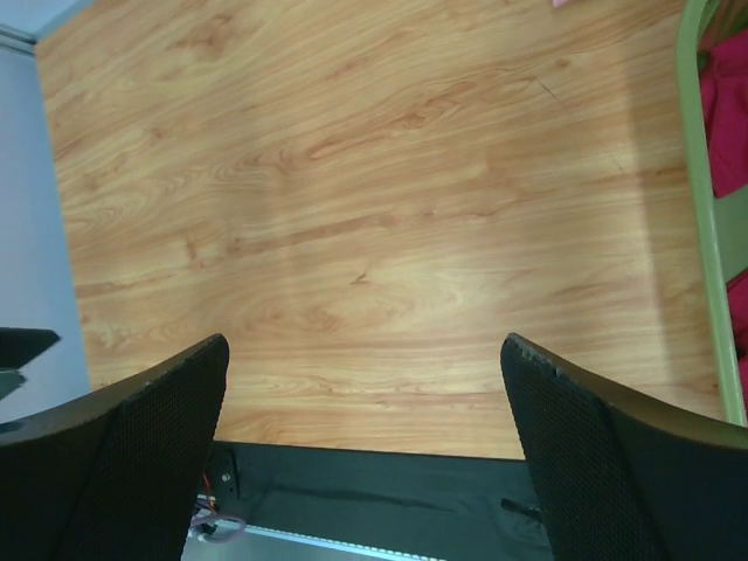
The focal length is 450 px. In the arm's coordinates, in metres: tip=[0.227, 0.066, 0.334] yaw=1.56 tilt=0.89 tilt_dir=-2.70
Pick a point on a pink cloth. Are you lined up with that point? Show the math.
Pink cloth: at (726, 73)
Spot straight below the gripper: (530, 271)
Offset right in the image ≈ 0.135 m
Offset up in the image ≈ 0.148 m
Image right, in the arm's axes = (cos(yaw), sin(yaw)) = (cos(1.56), sin(1.56)) = (0.011, 1.000)
Image up, in the arm's axes = (-sin(yaw), cos(yaw)) = (-1.000, 0.011)
Move = offset right × image right + offset up × image up = 0.135 × (0.011, 1.000) + 0.148 × (-1.000, 0.011) = (-0.147, 0.137) m
Goal = tip + move = (0.227, 0.066) + (-0.147, 0.137) = (0.080, 0.203) m
Distance to move = √((-0.147)² + 0.137²) = 0.201 m
Lined up (within 0.02 m)? 0.201 ≥ 0.02, so no
